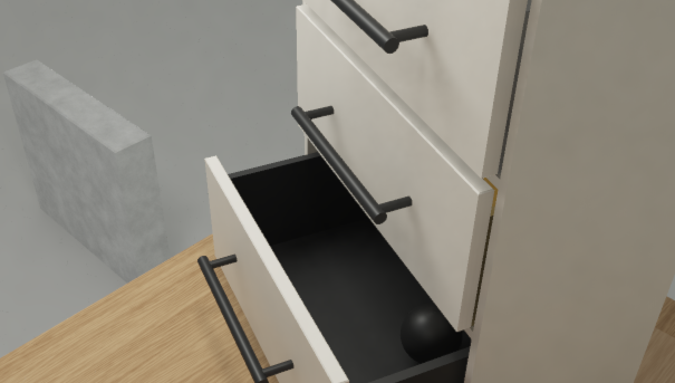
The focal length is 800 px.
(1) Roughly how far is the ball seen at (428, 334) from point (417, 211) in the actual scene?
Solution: Roughly 15.6 centimetres in a straight line.
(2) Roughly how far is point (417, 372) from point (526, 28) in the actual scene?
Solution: Roughly 27.8 centimetres in a straight line.
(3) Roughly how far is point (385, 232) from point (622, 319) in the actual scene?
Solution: Roughly 20.5 centimetres in a straight line.
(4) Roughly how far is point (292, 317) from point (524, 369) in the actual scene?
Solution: Roughly 19.0 centimetres in a straight line.
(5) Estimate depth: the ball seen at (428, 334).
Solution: Approximately 70.9 centimetres.
